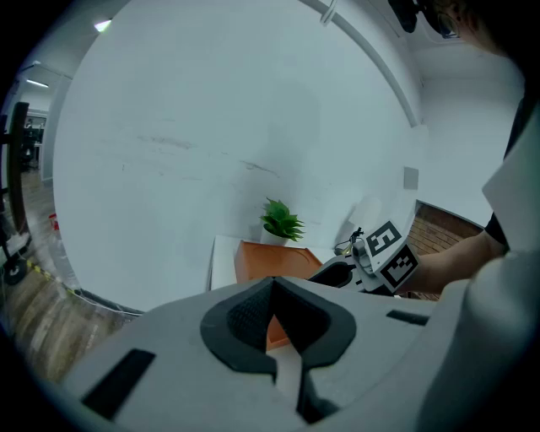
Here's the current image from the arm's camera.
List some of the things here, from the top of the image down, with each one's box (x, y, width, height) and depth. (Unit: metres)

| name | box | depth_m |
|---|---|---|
| green potted plant | [261, 198, 43, 48] | 0.419 |
| orange box | [235, 240, 87, 110] | 0.295 |

